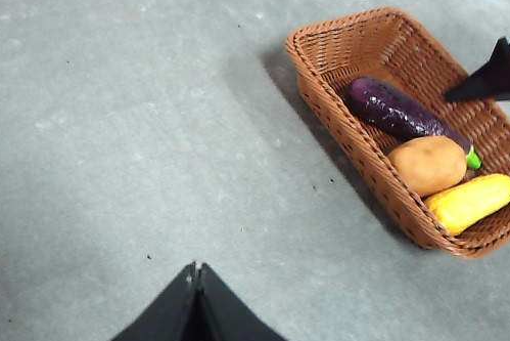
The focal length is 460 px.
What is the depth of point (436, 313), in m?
0.432
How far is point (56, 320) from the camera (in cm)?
36.2
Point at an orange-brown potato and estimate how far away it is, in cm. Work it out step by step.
Pixel: (427, 164)
Edge pixels: (417, 137), (444, 190)
Apparent span = sqrt((444 - 417)^2 + (190 - 137)^2) = 59 px
Actual span ≈ 5.7 cm
Depth = focal length * actual span / apparent span = 460 * 5.7 / 59 = 44.4 cm
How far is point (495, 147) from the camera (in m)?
0.495
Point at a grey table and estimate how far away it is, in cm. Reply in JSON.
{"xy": [66, 143], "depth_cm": 44.9}
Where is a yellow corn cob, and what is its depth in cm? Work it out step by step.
Pixel: (470, 203)
Edge pixels: (464, 182), (485, 216)
Apparent span = sqrt((485 - 464)^2 + (216 - 182)^2) = 40 px
Actual span ≈ 3.6 cm
Depth = focal length * actual span / apparent span = 460 * 3.6 / 40 = 41.4 cm
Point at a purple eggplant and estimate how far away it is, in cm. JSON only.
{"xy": [393, 108], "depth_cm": 49.6}
